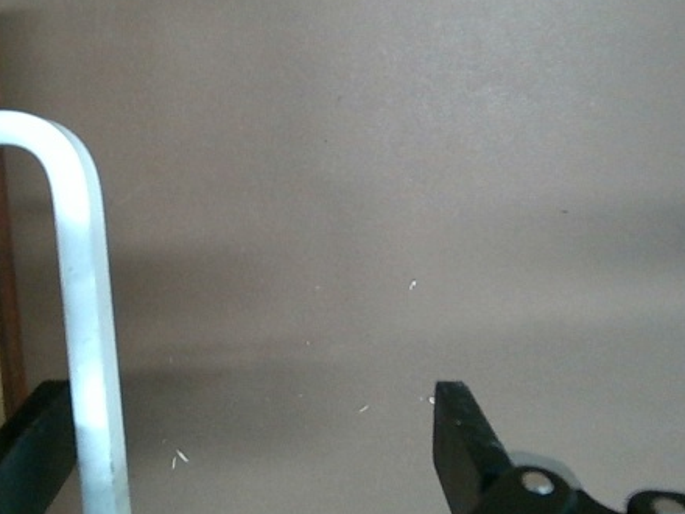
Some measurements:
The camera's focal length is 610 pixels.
### What is the lateral distance, with direction, from the gripper tips to the white handle seen at x=83, y=264? Report lengths in m. Answer in JSON. Positive means right.
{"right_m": -0.034}

### Relative to the claw's center line in the wrist camera, how far up or down is the white handle seen at x=83, y=264? Report lengths in m. Answer in JSON. Count up as positive.
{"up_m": 0.049}

